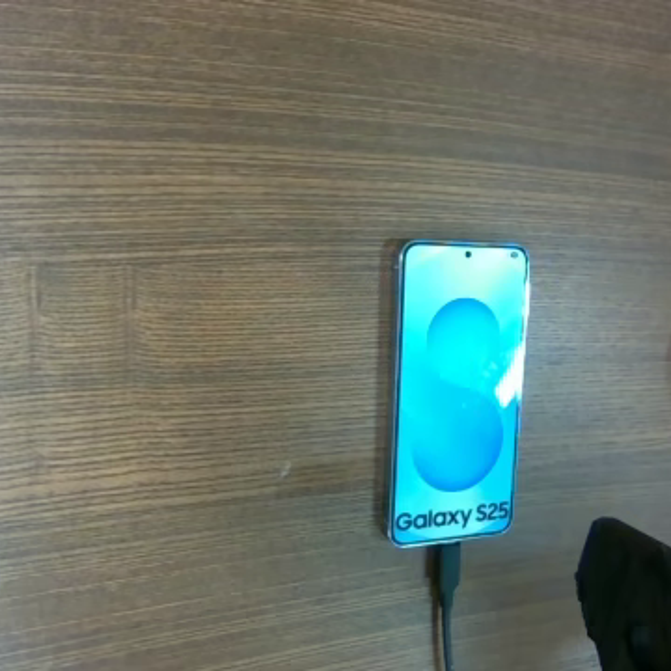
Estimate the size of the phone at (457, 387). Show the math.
Physical span ≈ 14.7 cm
Edge pixels: (450, 542), (465, 242)
Apparent span = √((465 - 450)² + (542 - 242)²) = 300 px
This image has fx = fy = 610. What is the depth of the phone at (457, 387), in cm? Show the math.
Depth = focal length × physical span / apparent span = 610 × 14.7 / 300 = 29.9 cm
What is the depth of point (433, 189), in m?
0.288
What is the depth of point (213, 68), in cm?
25.1
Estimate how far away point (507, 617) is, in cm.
32.7
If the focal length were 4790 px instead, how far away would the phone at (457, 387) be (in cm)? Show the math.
Depth = focal length × physical span / apparent span = 4790 × 14.7 / 300 = 234.7 cm
